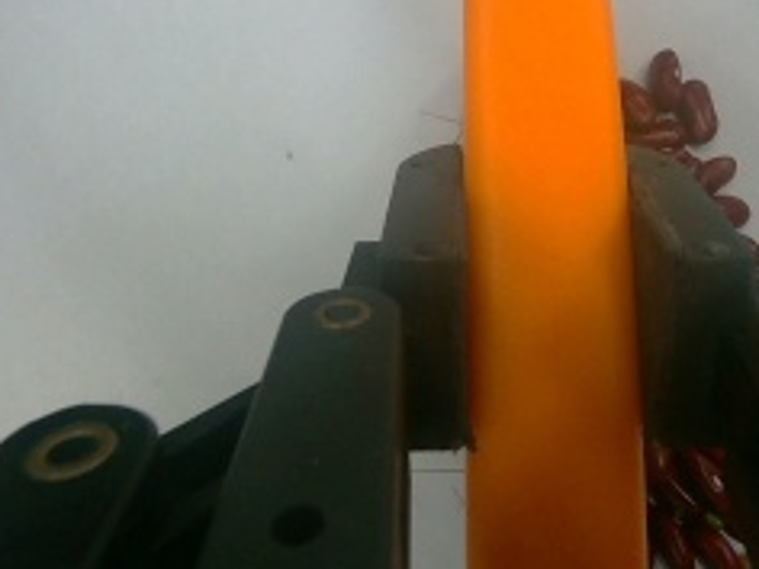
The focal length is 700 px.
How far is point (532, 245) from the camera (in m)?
0.083
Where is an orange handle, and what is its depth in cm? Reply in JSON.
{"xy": [554, 464], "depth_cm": 8.0}
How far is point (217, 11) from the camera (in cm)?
18.6
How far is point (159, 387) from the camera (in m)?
0.165
